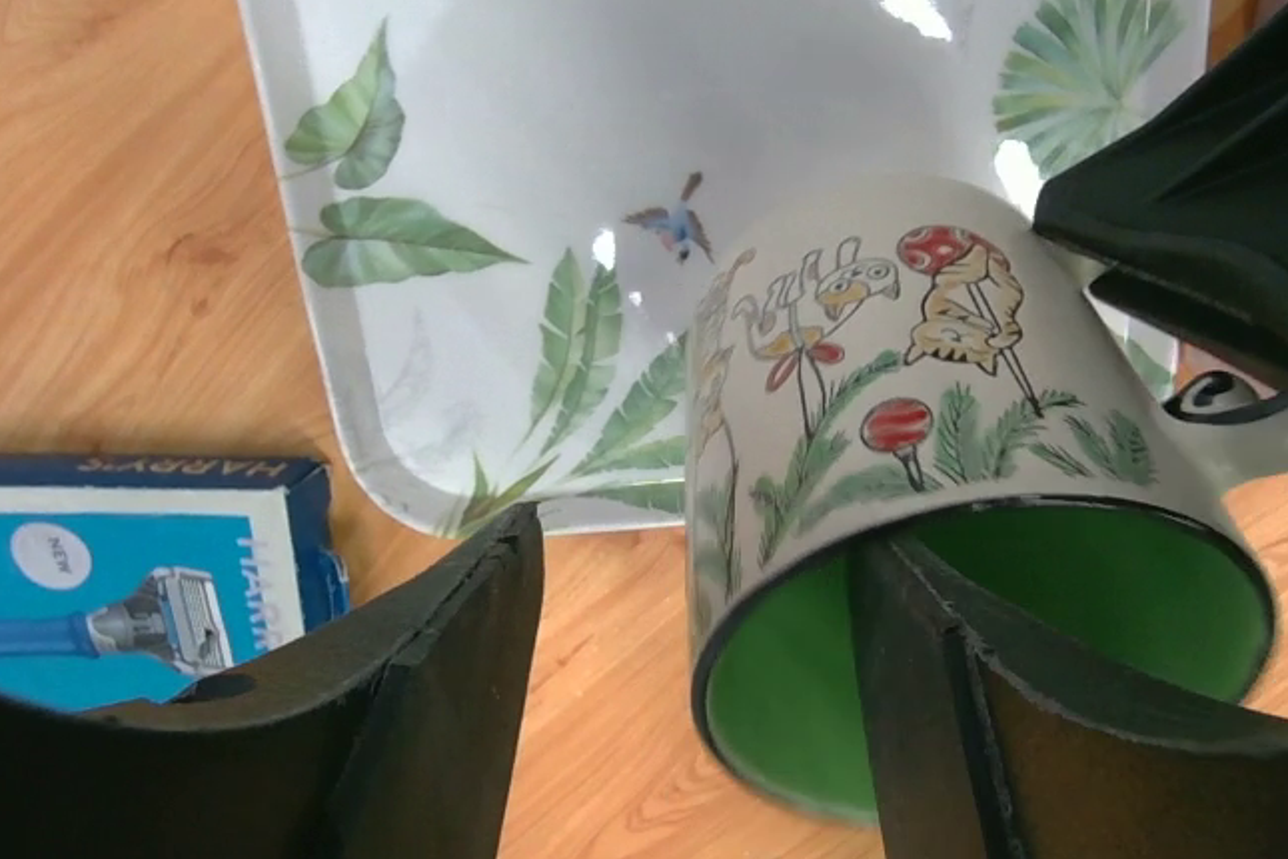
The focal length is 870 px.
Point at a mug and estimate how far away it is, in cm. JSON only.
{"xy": [923, 396], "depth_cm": 14.6}
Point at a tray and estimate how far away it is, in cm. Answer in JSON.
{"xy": [552, 100], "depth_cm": 29.2}
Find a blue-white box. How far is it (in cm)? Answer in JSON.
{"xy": [76, 580], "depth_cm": 32.1}
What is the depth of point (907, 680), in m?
0.107
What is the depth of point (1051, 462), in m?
0.129
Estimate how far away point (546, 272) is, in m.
0.310
